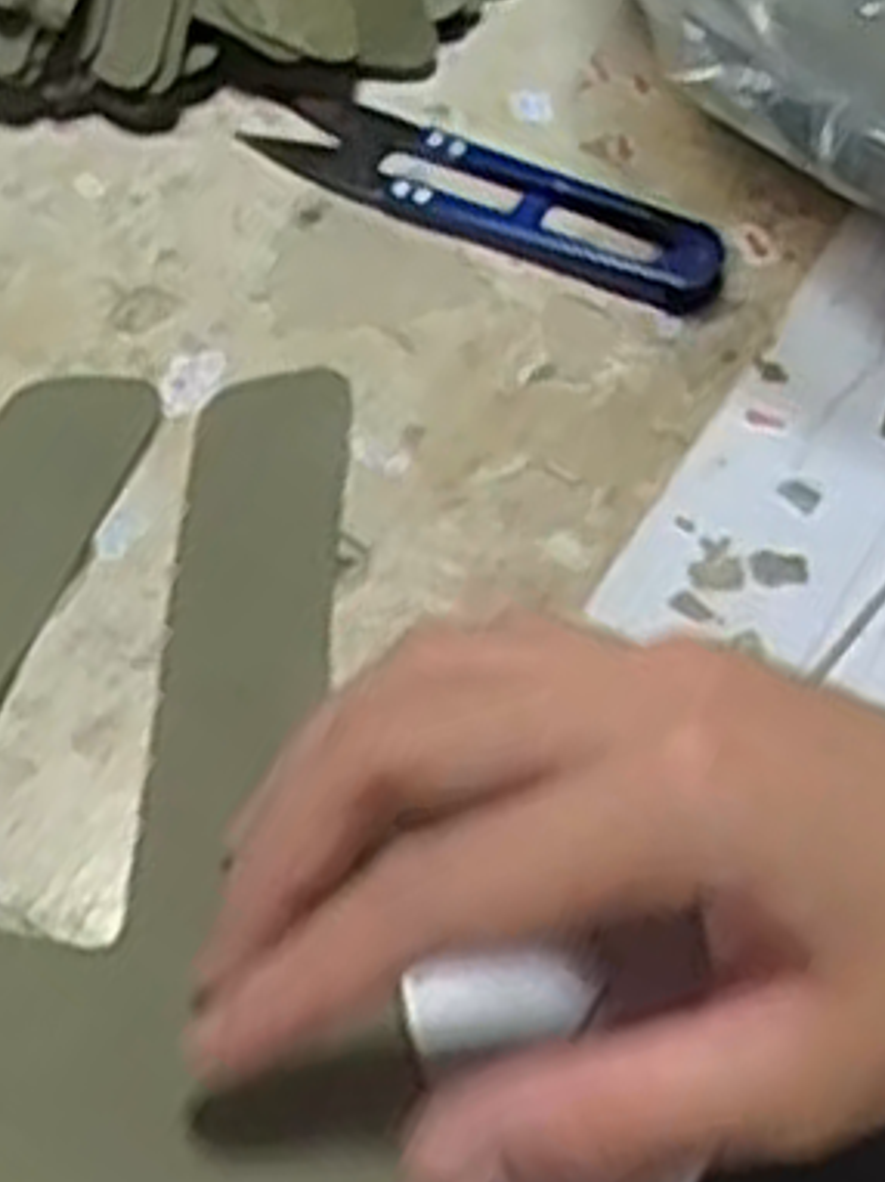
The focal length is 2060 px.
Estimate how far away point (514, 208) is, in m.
0.420
